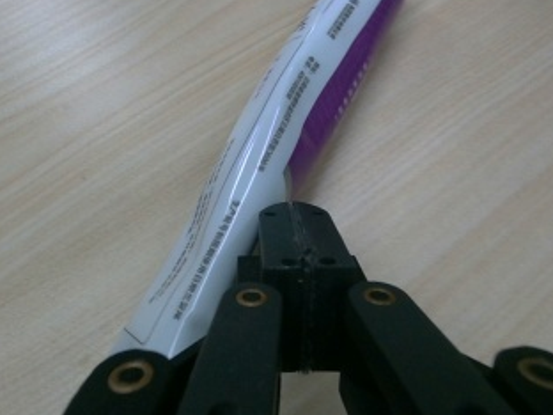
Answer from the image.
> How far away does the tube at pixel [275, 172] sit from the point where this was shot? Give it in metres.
About 0.104 metres.
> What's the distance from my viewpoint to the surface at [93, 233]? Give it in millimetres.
About 133 millimetres.
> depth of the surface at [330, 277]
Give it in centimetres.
About 7.6 centimetres.
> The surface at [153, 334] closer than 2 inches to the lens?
No.
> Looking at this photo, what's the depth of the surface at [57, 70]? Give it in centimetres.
About 16.6 centimetres.
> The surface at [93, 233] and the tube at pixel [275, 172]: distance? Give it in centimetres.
About 7.3 centimetres.
